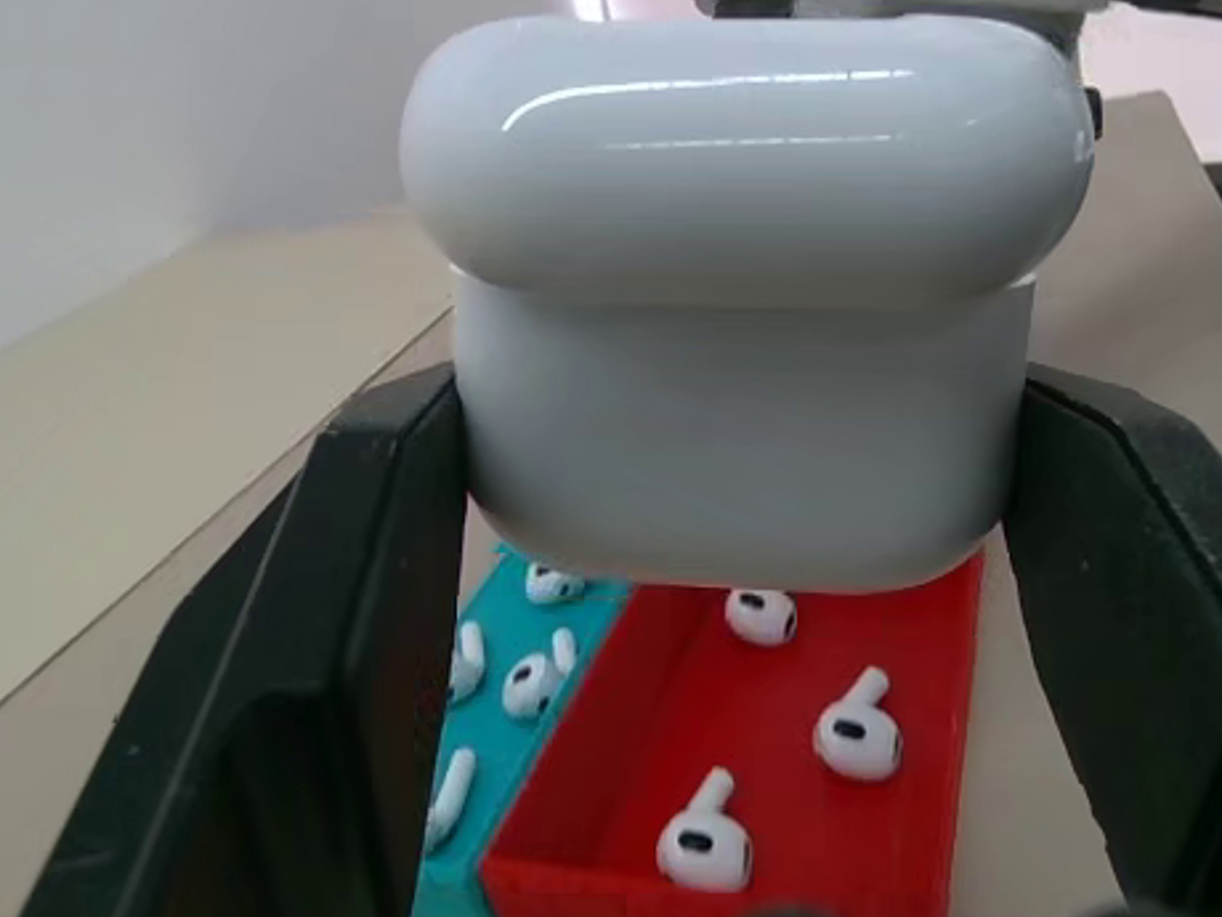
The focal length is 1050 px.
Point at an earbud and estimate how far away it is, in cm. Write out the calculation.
Position in the image: (699, 846)
Edges: (665, 830), (742, 830)
Size in pixels = 742 − 665 = 77 px
True size ≈ 1.5 cm
Depth = focal length × true size ÷ size in pixels = 1050 × 1.5 ÷ 77 = 20.5 cm
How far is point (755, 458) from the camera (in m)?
0.090
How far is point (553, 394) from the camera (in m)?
0.090
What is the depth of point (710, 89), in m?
0.074
